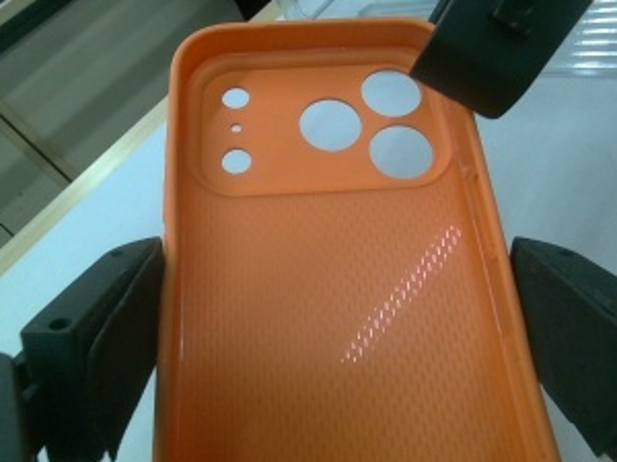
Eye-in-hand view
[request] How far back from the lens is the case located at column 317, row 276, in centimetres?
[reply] About 8.9 centimetres from the camera.
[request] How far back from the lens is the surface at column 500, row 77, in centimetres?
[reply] About 8.8 centimetres from the camera.
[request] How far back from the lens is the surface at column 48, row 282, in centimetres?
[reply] About 30.6 centimetres from the camera.
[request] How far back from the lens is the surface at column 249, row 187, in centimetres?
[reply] About 9.6 centimetres from the camera.
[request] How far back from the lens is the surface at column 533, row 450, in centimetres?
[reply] About 7.7 centimetres from the camera.
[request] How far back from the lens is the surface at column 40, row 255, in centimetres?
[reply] About 33.5 centimetres from the camera.
